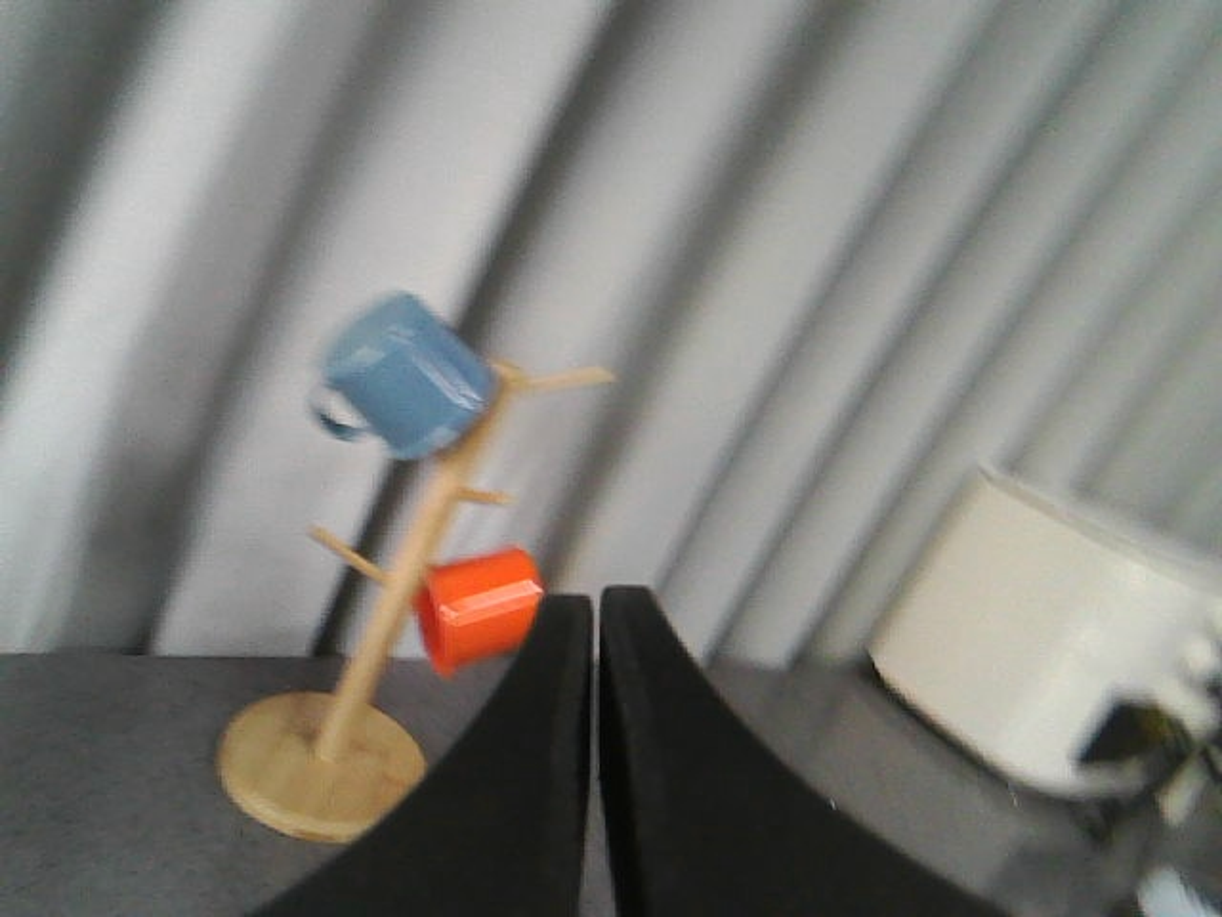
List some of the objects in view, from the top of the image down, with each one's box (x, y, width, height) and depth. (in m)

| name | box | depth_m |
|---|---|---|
| blue mug | [313, 292, 183, 166] | 0.477 |
| wooden mug rack | [218, 361, 395, 481] | 0.563 |
| orange mug | [414, 546, 130, 130] | 0.561 |

